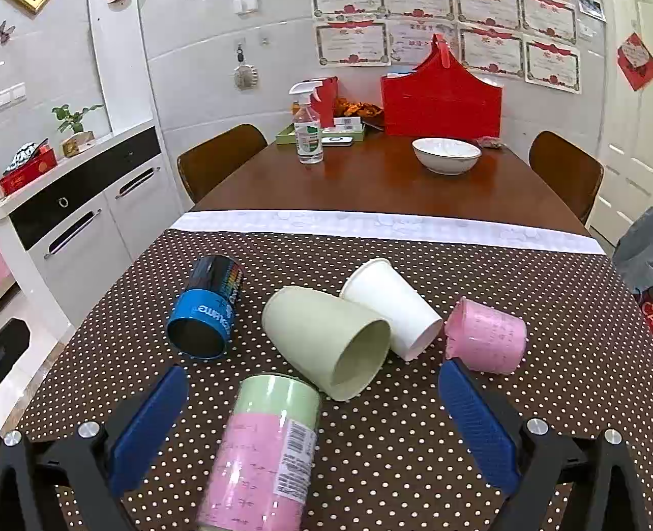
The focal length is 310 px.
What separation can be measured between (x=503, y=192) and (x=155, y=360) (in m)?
0.707

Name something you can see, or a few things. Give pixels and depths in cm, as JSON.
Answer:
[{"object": "pink cup", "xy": [487, 337], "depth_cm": 24.5}, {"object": "white paper cup", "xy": [393, 306], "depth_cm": 28.1}, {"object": "pale green cup", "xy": [327, 350], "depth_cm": 23.3}, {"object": "blue-and-black cup", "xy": [207, 314], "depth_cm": 28.8}, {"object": "pink-and-green can-shaped cup", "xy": [263, 464], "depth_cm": 16.4}]

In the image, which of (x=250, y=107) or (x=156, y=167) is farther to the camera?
(x=156, y=167)

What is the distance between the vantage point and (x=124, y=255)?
1.208 metres

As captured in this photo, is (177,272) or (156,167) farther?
(156,167)

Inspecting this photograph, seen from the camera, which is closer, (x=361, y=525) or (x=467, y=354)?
(x=361, y=525)

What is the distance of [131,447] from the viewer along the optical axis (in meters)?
0.063

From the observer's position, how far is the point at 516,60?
86.7 centimetres

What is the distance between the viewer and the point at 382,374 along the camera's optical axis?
0.287m

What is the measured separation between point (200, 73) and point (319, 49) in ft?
1.810

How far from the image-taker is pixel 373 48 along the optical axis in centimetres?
98.5

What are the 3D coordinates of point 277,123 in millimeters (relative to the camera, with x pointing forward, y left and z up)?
(1251, 204, 612)

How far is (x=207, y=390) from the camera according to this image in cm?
28.5

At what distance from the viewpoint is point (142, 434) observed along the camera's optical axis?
70 millimetres

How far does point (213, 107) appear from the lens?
124.3 centimetres

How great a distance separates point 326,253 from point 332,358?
0.802 ft

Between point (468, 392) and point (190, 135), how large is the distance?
62.76 inches

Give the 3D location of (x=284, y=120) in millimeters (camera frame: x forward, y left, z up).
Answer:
(1237, 174, 619)
